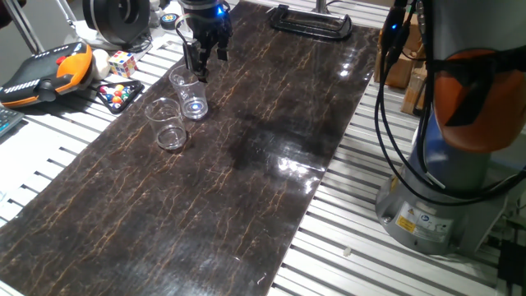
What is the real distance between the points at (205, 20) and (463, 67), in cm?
45.2
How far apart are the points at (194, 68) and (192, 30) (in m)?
0.074
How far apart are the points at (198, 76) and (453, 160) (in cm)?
50.7
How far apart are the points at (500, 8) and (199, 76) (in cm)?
54.1
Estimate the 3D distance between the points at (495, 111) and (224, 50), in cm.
55.6
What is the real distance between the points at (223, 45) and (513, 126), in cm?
57.7
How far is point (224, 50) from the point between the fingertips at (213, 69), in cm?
5.0
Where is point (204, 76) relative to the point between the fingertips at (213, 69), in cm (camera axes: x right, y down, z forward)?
-1.3, 2.3, -4.5
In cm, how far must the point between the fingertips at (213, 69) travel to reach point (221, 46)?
5.4
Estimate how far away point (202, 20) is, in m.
0.712
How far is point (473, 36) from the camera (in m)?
0.454
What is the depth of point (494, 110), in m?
0.469
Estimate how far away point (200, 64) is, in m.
0.768
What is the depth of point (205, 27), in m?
0.723
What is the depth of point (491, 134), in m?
0.483
